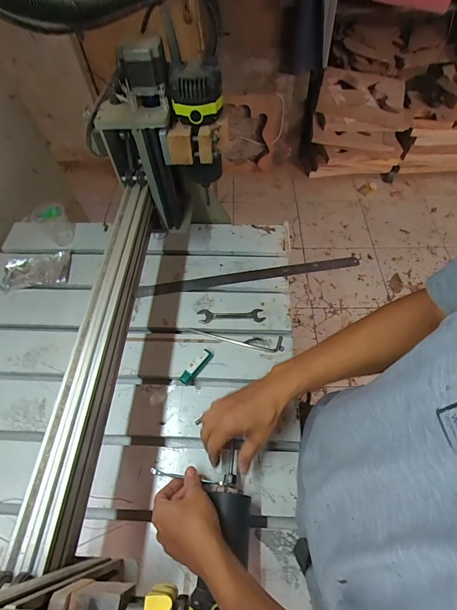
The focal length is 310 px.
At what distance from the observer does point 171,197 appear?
0.579 metres

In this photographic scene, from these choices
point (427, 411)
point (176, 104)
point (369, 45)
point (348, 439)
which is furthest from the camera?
point (369, 45)

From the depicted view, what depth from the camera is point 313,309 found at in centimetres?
154.1

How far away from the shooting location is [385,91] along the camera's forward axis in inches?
65.43

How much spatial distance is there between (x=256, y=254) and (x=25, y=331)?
1.706 ft

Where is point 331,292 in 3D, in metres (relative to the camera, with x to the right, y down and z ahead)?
(0.517, -0.062, 1.569)

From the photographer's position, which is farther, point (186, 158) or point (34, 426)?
point (34, 426)

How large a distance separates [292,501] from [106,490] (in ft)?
0.939

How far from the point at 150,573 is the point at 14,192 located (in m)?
1.156

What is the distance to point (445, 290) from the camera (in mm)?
324

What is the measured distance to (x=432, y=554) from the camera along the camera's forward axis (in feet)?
0.618

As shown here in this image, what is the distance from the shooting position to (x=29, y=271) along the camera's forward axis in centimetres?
70.3

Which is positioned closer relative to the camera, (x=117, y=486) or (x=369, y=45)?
(x=117, y=486)

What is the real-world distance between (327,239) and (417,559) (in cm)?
172.2

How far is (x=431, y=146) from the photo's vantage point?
1.825 m

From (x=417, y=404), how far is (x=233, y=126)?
6.490 feet

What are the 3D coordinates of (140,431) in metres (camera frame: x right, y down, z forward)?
(-0.151, 0.217, 0.540)

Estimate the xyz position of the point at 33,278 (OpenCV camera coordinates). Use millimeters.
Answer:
(-433, -58, 697)

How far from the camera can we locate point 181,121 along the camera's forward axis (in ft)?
1.550

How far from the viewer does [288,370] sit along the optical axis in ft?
1.457

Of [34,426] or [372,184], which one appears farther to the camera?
[372,184]

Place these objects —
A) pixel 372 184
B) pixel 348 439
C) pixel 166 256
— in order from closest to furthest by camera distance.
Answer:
pixel 348 439 → pixel 166 256 → pixel 372 184

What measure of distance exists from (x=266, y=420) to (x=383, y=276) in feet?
4.671
